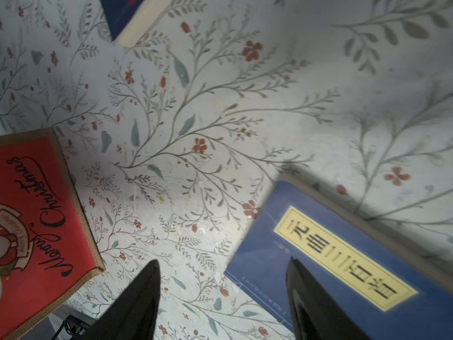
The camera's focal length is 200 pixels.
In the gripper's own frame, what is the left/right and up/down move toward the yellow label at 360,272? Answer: 10.1 centimetres right, then 5.1 centimetres down
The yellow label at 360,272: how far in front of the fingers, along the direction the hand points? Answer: 3.8 centimetres
